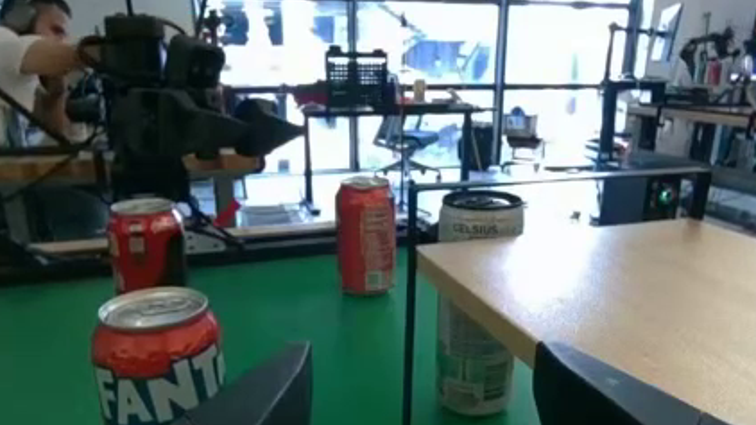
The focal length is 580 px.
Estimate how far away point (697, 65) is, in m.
3.57
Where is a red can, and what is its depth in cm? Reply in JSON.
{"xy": [158, 375], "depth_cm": 29.7}
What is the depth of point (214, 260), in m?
0.73
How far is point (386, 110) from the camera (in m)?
3.82
